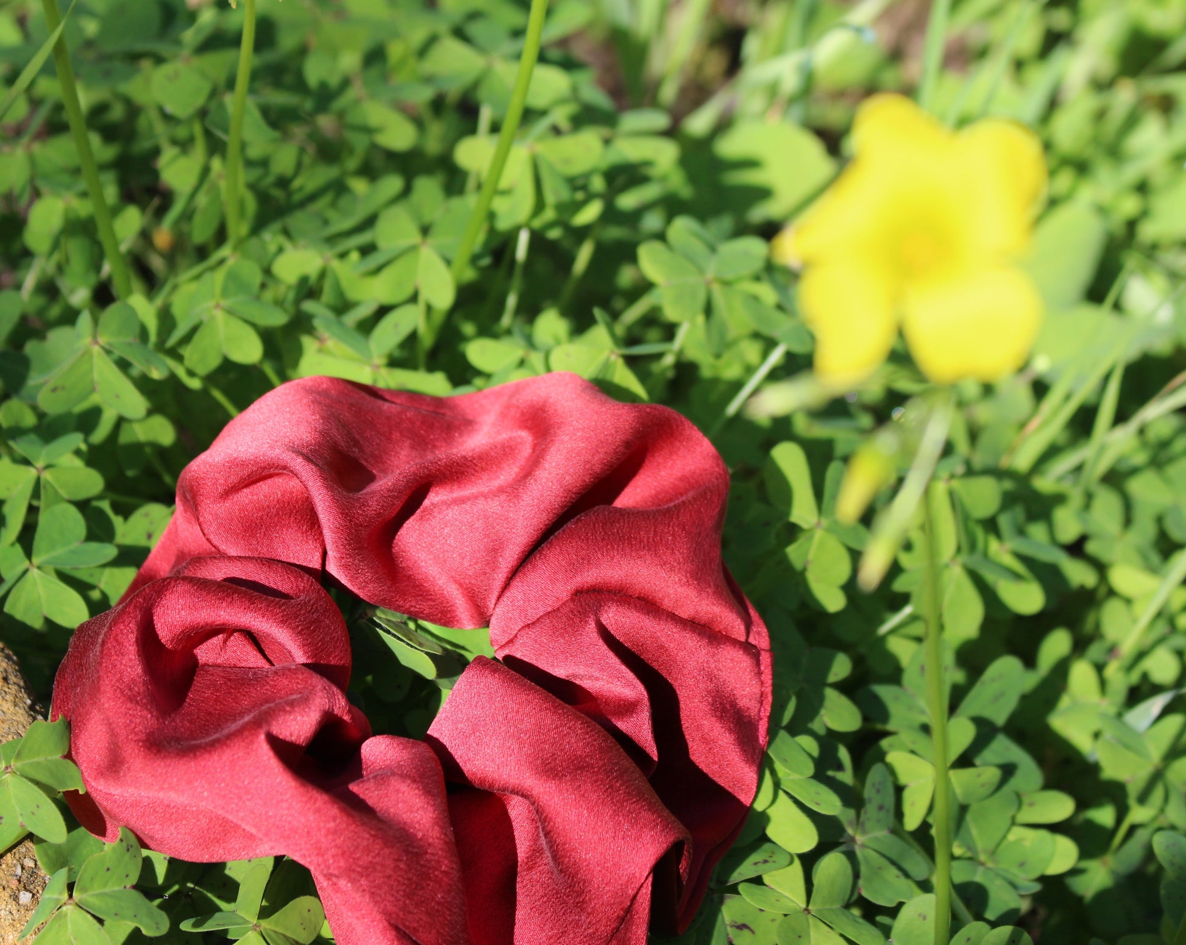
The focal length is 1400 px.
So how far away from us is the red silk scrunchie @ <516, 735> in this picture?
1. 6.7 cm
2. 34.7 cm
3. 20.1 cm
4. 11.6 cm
3
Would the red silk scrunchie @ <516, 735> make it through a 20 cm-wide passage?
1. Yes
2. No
1
